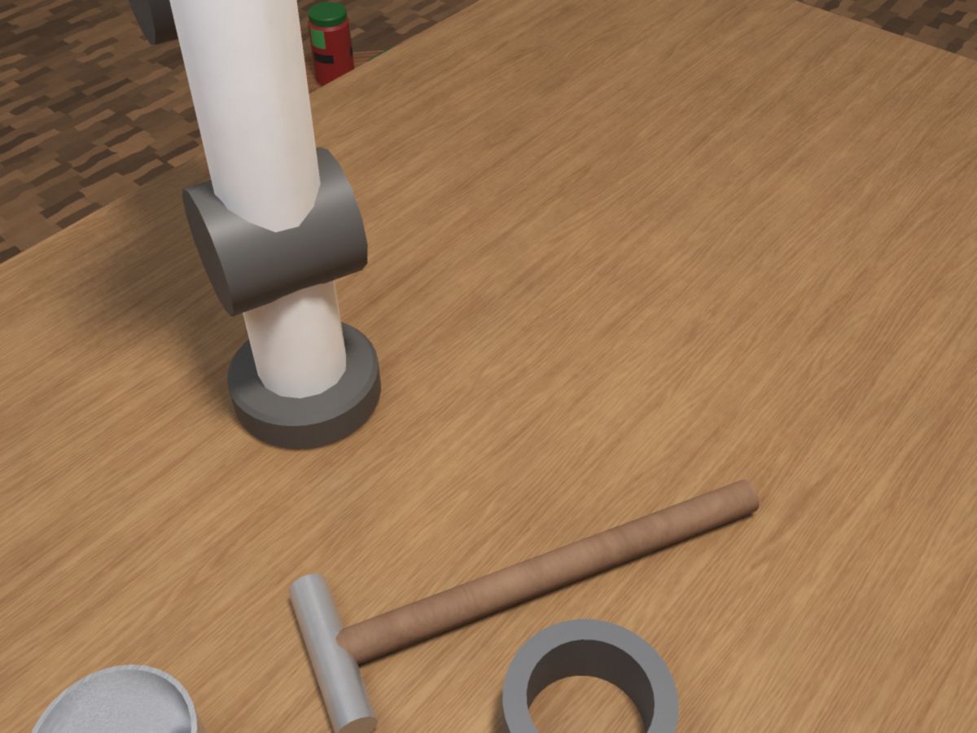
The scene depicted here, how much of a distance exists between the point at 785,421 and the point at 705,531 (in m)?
0.133

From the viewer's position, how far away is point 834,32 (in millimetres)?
1245

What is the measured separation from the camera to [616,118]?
3.651ft

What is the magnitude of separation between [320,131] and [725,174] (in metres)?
0.440

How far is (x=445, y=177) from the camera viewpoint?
1037 mm

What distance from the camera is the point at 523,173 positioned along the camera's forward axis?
104.2 cm

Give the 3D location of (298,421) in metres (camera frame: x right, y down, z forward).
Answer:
(-0.145, 0.042, 0.763)

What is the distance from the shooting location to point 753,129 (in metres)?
1.097

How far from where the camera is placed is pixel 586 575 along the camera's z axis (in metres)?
0.694

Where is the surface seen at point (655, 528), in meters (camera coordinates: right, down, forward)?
(0.118, 0.115, 0.704)

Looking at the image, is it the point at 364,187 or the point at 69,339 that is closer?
the point at 69,339

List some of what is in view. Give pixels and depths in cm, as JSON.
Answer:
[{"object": "hammer", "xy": [483, 597], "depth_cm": 66.8}]

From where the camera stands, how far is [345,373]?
2.610 ft

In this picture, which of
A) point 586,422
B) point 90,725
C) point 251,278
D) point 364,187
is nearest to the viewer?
point 90,725

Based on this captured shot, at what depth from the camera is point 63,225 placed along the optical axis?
249.1cm

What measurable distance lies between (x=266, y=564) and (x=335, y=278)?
211mm

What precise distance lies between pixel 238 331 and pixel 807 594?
20.29 inches

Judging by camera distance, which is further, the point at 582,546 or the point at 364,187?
the point at 364,187
